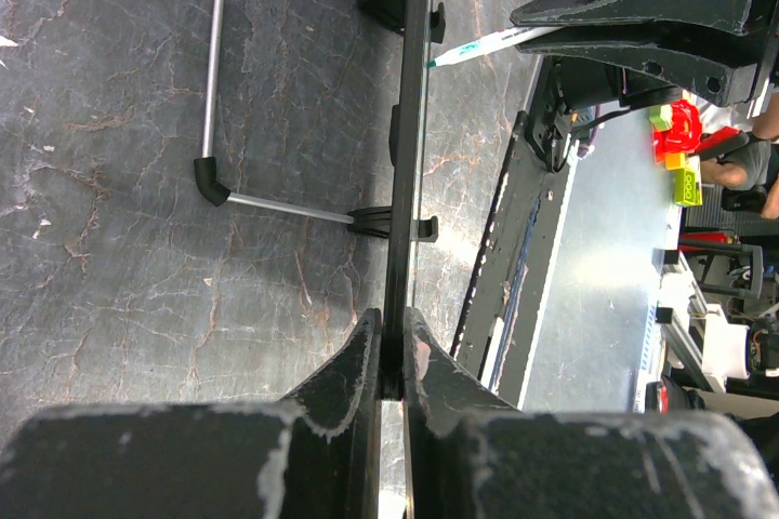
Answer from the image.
Input: Along the gripper's axis, how far is the marker ahead of the jaws?
Output: About 18.8 centimetres.
Input: The marker on the left side of the tool? Return a boolean.
Output: False
